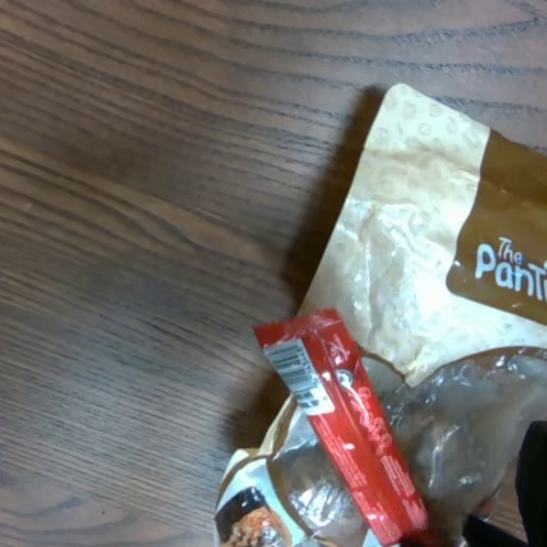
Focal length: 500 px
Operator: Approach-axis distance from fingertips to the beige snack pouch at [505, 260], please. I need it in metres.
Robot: 0.104m
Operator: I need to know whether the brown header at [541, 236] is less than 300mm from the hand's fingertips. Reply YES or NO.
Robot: YES
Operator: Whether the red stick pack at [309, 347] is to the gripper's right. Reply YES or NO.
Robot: YES
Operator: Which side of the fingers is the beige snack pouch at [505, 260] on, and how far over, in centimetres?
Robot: right: 10.0cm
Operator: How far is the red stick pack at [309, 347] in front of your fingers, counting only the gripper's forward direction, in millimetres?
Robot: 78mm
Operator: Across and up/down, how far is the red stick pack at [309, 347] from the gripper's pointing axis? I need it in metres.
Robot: right: 0.023m, down: 0.030m
